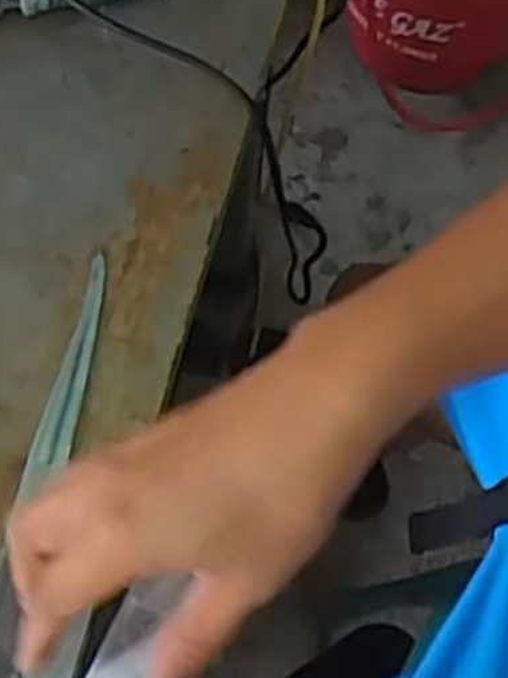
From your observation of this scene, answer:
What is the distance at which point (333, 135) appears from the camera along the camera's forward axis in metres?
1.529

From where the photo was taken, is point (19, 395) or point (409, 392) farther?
point (19, 395)

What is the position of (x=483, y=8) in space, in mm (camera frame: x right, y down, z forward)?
(326, -470, 1380)

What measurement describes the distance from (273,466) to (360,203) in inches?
46.95

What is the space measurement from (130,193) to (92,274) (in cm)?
6.6

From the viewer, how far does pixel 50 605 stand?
382 mm

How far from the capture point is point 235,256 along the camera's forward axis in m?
1.398

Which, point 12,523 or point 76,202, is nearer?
point 12,523

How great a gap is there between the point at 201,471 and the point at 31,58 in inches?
16.06

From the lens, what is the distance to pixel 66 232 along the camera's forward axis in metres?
0.599

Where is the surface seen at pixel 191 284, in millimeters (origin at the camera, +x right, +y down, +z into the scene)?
(-38, -34, 591)

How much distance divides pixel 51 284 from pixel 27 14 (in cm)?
20.8

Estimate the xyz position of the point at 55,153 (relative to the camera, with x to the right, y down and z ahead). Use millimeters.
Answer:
(-129, -121, 626)

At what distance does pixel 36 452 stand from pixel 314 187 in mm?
1031

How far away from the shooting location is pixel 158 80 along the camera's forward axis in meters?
0.646

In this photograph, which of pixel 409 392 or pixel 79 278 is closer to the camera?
pixel 409 392

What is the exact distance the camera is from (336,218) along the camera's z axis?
58.94 inches

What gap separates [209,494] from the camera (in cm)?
35.0

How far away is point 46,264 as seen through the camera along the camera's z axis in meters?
0.587

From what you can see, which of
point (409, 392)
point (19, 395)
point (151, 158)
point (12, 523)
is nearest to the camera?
point (409, 392)

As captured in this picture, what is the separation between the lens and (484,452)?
25.67 inches

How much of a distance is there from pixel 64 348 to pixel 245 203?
0.857 metres

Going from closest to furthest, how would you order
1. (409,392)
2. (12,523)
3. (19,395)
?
1. (409,392)
2. (12,523)
3. (19,395)
